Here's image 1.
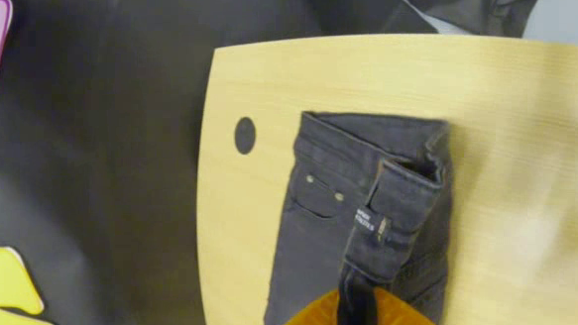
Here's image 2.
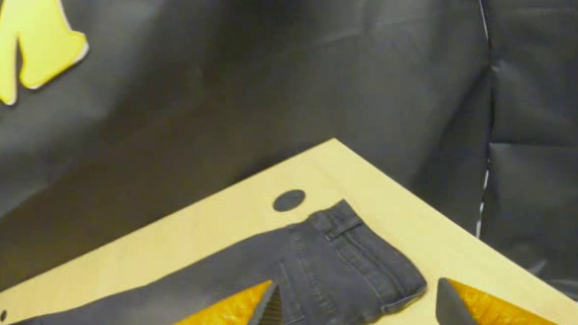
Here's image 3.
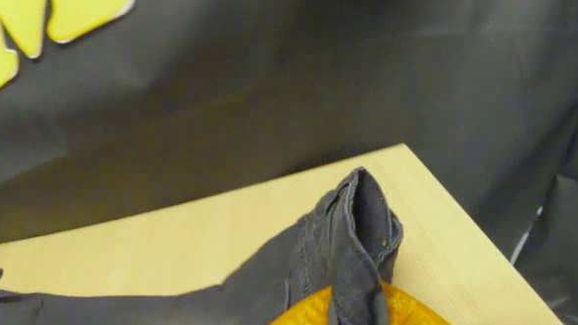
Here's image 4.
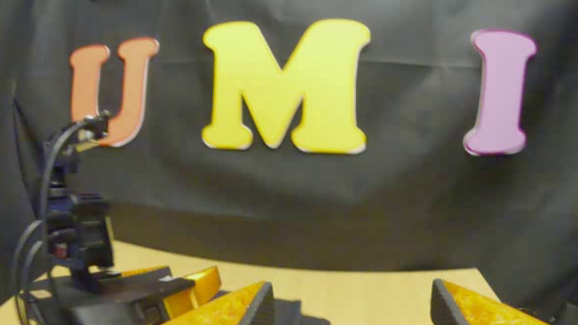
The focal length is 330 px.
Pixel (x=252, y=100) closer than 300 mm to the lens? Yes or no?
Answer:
no
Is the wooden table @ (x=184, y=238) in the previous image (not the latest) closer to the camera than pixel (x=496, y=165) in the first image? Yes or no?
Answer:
no
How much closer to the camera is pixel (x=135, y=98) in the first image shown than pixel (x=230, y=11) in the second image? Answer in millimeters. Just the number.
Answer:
80
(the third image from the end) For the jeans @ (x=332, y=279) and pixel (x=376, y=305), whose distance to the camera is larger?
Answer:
jeans @ (x=332, y=279)
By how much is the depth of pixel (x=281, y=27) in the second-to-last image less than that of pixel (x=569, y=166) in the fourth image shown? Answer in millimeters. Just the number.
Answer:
172
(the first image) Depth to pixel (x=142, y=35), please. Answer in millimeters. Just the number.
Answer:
332
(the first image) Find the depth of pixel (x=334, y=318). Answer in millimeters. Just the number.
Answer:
114
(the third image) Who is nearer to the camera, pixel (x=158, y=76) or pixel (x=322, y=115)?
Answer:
pixel (x=158, y=76)
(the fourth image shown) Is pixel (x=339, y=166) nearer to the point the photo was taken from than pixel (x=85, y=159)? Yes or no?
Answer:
yes
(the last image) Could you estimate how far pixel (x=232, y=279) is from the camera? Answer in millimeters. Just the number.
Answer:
714
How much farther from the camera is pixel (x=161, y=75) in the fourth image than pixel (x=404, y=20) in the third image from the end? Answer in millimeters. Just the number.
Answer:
262
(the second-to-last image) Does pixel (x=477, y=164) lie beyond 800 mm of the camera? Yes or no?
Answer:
no
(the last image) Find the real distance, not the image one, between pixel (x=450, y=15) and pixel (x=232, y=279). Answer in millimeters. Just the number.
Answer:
843
